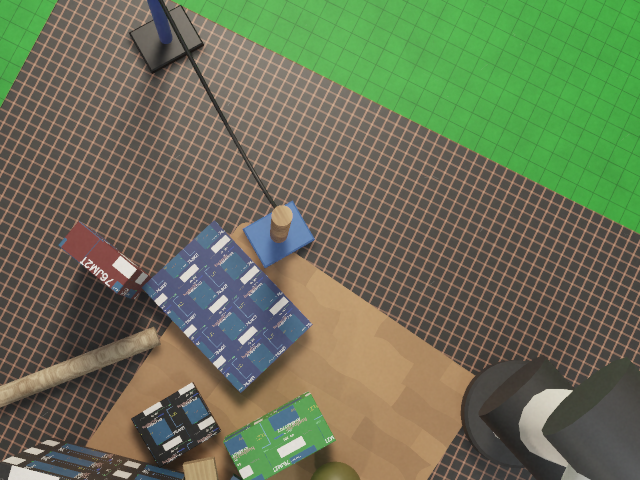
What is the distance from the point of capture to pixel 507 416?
1.27 metres

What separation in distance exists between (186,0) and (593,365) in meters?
1.09

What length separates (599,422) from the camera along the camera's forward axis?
96.9cm

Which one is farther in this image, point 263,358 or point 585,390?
point 263,358

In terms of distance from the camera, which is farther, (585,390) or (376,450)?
(376,450)

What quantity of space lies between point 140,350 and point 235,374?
124 mm

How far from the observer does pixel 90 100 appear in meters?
1.49

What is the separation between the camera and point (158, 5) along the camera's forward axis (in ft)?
4.32

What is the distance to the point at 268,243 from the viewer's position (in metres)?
1.47

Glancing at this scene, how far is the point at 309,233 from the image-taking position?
4.819 feet

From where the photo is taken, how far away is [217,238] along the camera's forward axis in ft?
4.74

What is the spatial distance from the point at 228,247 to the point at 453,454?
394 mm

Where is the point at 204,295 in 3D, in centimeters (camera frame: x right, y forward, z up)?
(-14.6, 143.9, -7.0)

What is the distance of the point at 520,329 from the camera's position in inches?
58.63

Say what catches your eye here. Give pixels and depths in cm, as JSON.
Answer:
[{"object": "book", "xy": [227, 306], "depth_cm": 143.9}]

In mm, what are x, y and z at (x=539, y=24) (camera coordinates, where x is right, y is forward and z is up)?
(422, 2187, 414)

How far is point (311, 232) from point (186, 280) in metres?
0.17
